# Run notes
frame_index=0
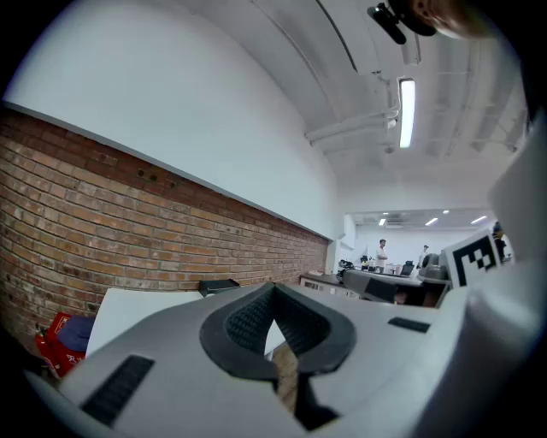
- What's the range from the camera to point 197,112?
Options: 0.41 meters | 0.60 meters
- 0.60 meters
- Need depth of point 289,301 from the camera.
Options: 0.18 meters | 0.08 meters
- 0.08 meters
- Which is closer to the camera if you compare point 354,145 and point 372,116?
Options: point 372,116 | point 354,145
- point 372,116
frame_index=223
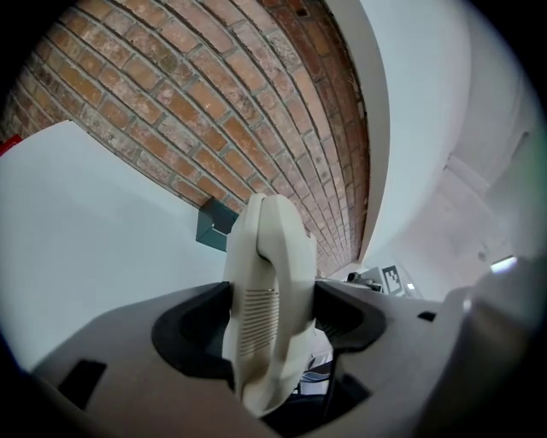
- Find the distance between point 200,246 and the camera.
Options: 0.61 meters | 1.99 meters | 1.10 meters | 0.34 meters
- 0.34 meters
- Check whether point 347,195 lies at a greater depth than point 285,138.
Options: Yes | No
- Yes
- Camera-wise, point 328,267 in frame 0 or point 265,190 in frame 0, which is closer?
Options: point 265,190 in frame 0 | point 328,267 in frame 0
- point 265,190 in frame 0
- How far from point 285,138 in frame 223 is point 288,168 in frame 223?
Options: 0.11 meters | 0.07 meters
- 0.11 meters
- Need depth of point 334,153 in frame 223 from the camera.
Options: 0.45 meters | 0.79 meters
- 0.45 meters
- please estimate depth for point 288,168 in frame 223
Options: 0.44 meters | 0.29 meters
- 0.44 meters
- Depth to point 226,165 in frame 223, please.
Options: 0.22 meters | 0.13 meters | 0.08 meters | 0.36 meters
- 0.36 meters
